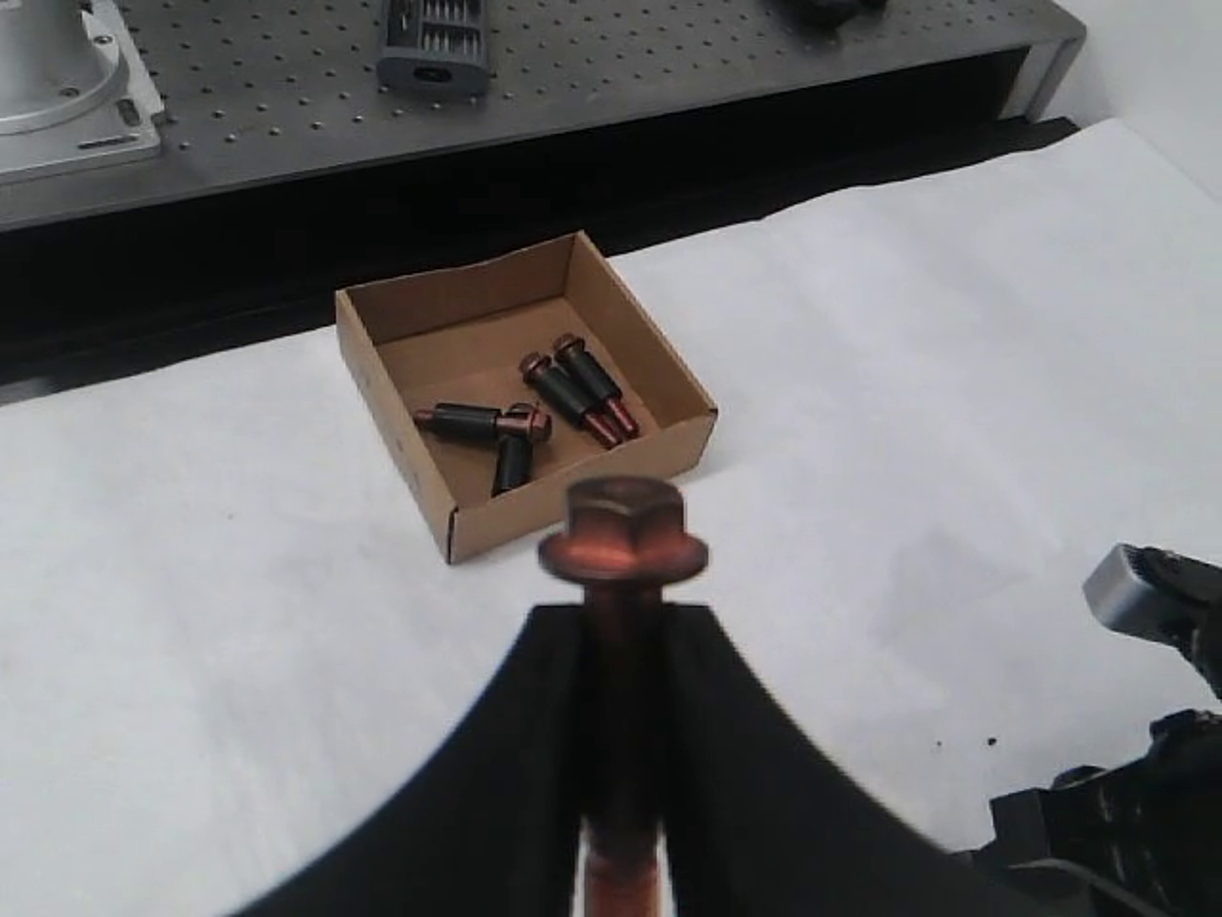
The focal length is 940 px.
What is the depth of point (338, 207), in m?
0.561
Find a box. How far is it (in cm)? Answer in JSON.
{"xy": [443, 335], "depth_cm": 55.0}
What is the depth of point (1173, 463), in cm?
57.9
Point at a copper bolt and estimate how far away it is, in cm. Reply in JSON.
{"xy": [625, 545], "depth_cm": 10.5}
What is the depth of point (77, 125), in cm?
51.7
